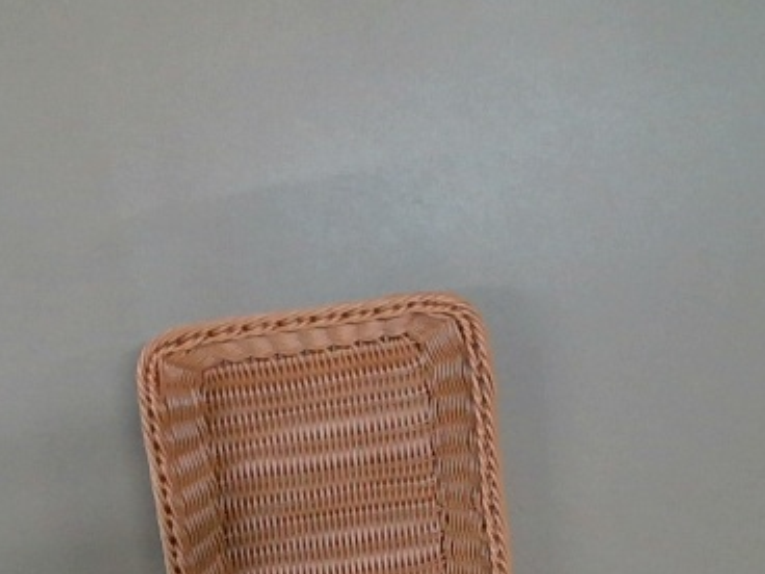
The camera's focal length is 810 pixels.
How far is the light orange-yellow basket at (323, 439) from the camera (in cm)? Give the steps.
True size ≈ 24.3 cm
Edge pixels: (166, 561), (504, 513)
Size in pixels = √((504 - 166)² + (561 - 513)²) = 341 px
Depth = focal length × true size / size in pixels = 810 × 24.3 / 341 = 57.7 cm
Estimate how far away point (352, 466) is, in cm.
62.0
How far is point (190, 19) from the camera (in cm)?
58.0
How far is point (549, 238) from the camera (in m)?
0.60
